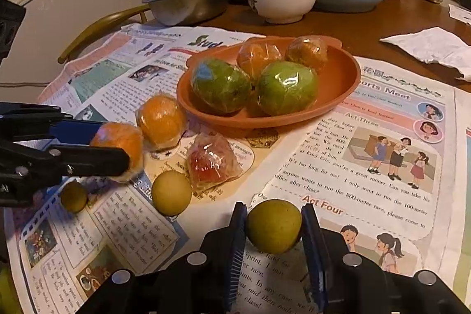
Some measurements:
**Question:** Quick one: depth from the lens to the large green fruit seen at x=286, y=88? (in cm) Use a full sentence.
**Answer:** The large green fruit seen at x=286, y=88 appears at a camera distance of 17.3 centimeters.

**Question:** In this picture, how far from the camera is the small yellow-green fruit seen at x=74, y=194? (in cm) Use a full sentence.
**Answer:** From where the picture was taken, the small yellow-green fruit seen at x=74, y=194 is about 14.4 centimeters away.

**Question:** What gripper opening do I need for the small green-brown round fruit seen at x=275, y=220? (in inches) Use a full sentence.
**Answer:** Side to side, the width of the small green-brown round fruit seen at x=275, y=220 is about 1.0 inches.

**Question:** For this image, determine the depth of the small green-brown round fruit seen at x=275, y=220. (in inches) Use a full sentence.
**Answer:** The z-distance from the camera to the small green-brown round fruit seen at x=275, y=220 is 4.2 inches.

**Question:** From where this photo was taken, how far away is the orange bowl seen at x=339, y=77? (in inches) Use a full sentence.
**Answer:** The distance from the camera to the orange bowl seen at x=339, y=77 is 8.4 inches.

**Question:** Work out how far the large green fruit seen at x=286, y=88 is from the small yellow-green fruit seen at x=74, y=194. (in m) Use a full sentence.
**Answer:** The distance of the large green fruit seen at x=286, y=88 from the small yellow-green fruit seen at x=74, y=194 is about 0.179 meters.

